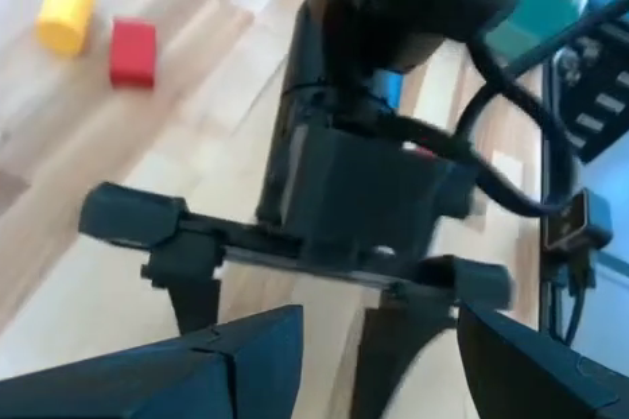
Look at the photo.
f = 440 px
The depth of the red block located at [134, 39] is 34.0 centimetres.
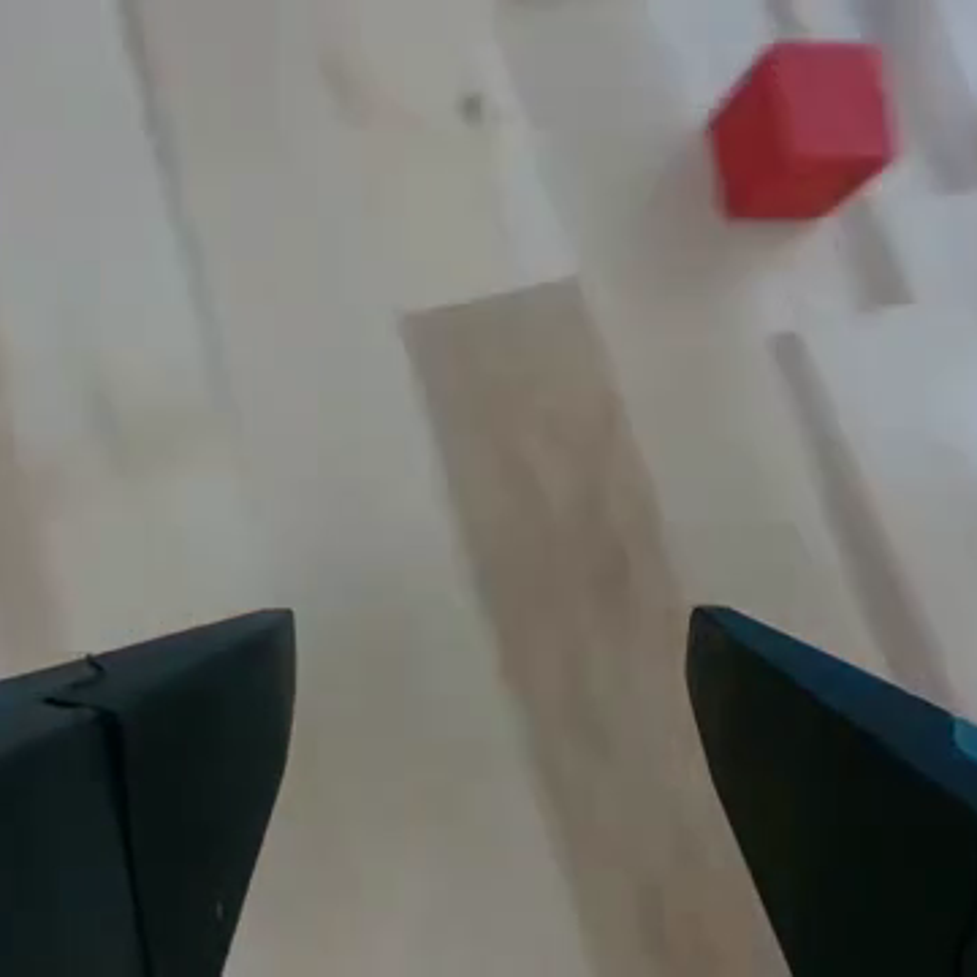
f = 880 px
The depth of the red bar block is 19.7 centimetres.
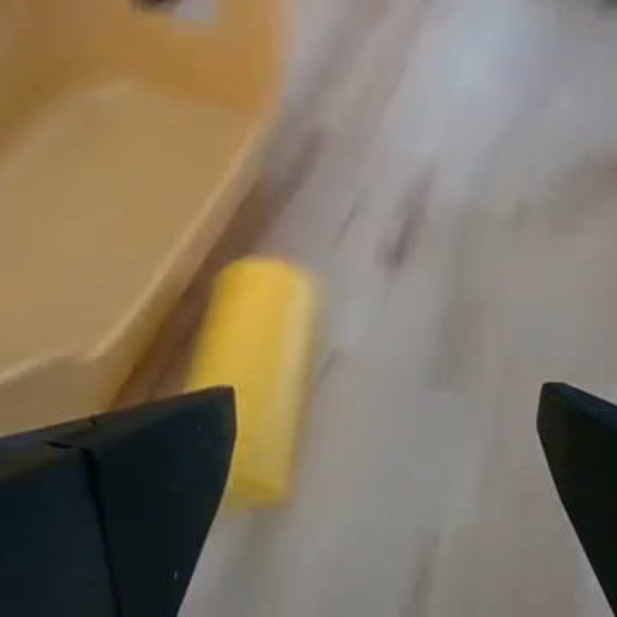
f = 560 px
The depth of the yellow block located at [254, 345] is 14.6 centimetres.
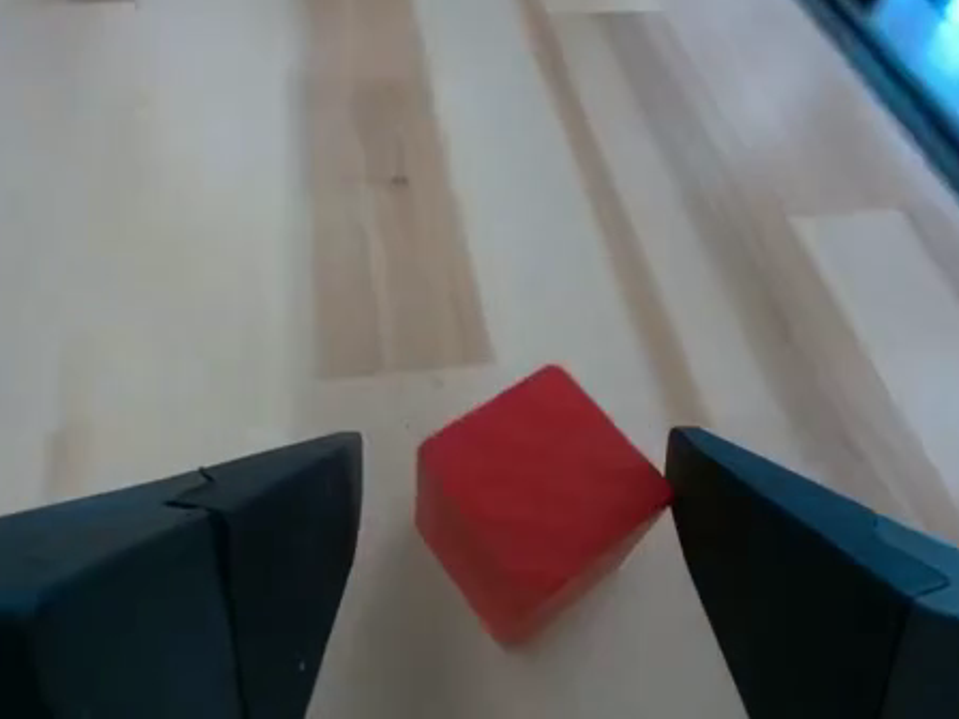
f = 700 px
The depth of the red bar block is 10.0 centimetres.
